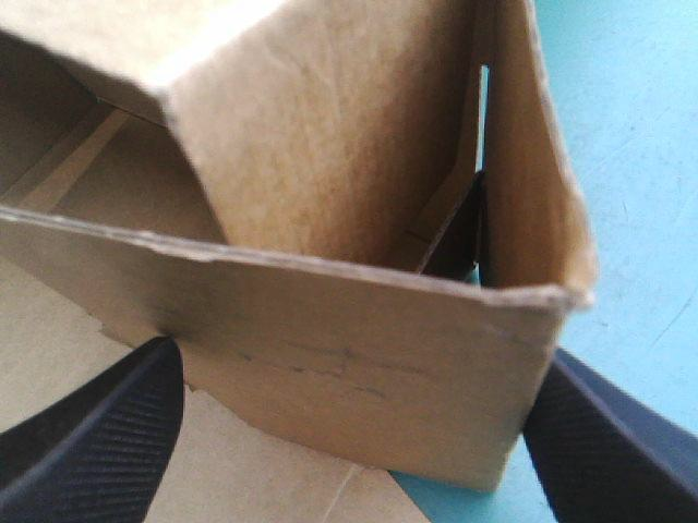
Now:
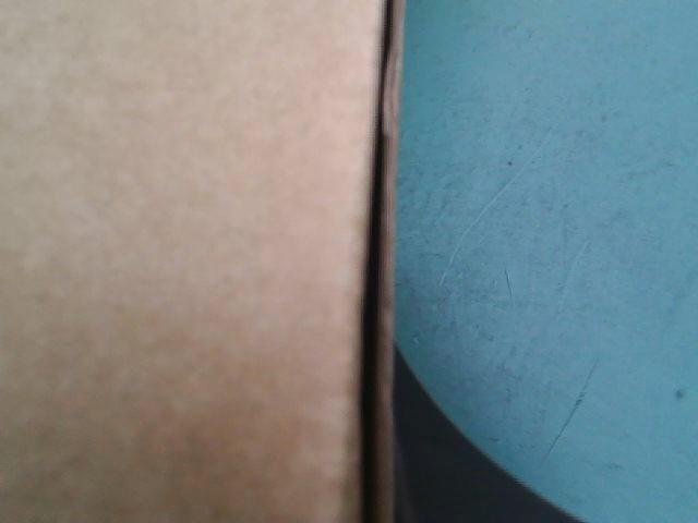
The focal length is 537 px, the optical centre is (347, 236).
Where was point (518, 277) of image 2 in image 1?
[632, 209]
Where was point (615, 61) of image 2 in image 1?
out of view
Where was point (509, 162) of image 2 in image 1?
[629, 128]
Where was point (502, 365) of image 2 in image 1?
[612, 271]
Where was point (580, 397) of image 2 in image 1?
[684, 304]
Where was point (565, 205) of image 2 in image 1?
[677, 163]
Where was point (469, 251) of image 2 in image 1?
[589, 185]
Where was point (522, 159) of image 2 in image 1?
[641, 128]
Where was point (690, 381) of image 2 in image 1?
out of view
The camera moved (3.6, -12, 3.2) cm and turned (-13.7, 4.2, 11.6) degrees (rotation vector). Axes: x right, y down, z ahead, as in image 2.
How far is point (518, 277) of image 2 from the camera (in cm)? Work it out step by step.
Match in image 1: (632, 209)
Lens distortion: small
With the camera's turn undone = (632, 209) rotated by (13.7, -4.2, -11.6) degrees = (573, 25)
Disparity in y = 25 − 277 = -252 px
Pixels from centre = 25 − 236 = -211 px
Depth = (focal length × move down − pixels from centre × move ahead) ÷ disparity = (537 × (-12) − (-211) × 3.2) ÷ (-252) = (-6444 − (-675.2)) ÷ (-252) = -5768.8 ÷ (-252) = 22.9 cm
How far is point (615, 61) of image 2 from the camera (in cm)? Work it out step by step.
Match in image 1: out of view, so can't triangulate
Estimated depth ≈ 25.0 cm
